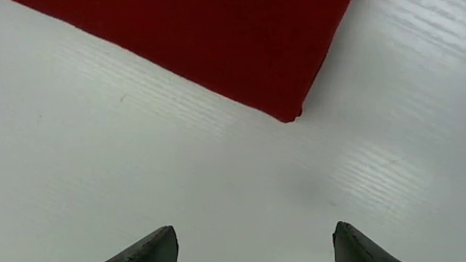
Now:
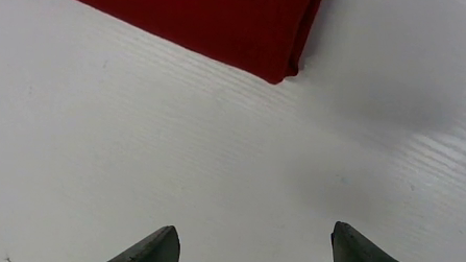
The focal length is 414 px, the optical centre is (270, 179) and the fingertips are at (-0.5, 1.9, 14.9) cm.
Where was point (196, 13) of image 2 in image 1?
[222, 62]
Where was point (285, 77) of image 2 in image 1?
[296, 116]
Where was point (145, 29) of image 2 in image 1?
[169, 69]
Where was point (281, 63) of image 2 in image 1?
[296, 105]
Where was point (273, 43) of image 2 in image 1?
[288, 90]
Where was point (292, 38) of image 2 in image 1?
[305, 88]
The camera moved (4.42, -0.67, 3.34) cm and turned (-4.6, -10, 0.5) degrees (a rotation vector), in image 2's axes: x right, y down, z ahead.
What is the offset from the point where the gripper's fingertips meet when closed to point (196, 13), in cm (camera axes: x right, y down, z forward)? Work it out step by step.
Same point in image 1: (222, 62)
Lens distortion: small
Without the rotation = (222, 62) rotated by (4.6, 10, -0.5) degrees = (293, 26)
Shift in x = 293 - 196 = 97 px
Pixels from centre = 293 - 270 = 23 px
Depth = (focal length · move right - pixels from centre · move ahead) / shift = (414 · 4.42 - 23 · 3.34) / 97 = (1829.88 - 76.82) / 97 = 1753.06 / 97 = 18.1 cm
Right of the camera = (x - centre x) · depth / focal length = (196 - 270) · 18.1 / 414 = -3.2 cm
Down from the camera = (y - centre y) · depth / focal length = (13 - 179) · 18.1 / 414 = -7.3 cm
Offset = (right, down, depth) - fingertips = (-3.2, -7.3, 18.1) - (-0.5, 1.9, 14.9) = (-2.7, -9.2, 3.2) cm
Is that point where the fingertips would close? no
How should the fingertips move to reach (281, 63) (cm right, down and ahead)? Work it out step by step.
Same point in image 1: (296, 105)
Lens distortion: small
Without the rotation = (296, 105) rotated by (4.6, 10, -0.5) degrees = (370, 67)
Shift in x = 370 - 281 = 89 px
Pixels from centre = 370 - 270 = 100 px
Depth = (focal length · move right - pixels from centre · move ahead) / shift = (414 · 4.42 - 100 · 3.34) / 89 = (1829.88 - 334) / 89 = 1495.88 / 89 = 16.8 cm
Right of the camera = (x - centre x) · depth / focal length = (281 - 270) · 16.8 / 414 = 0.4 cm
Down from the camera = (y - centre y) · depth / focal length = (63 - 179) · 16.8 / 414 = -4.7 cm
Offset = (right, down, depth) - fingertips = (0.4, -4.7, 16.8) - (-0.5, 1.9, 14.9) = (0.9, -6.6, 1.9) cm
Is that point where the fingertips would close? no
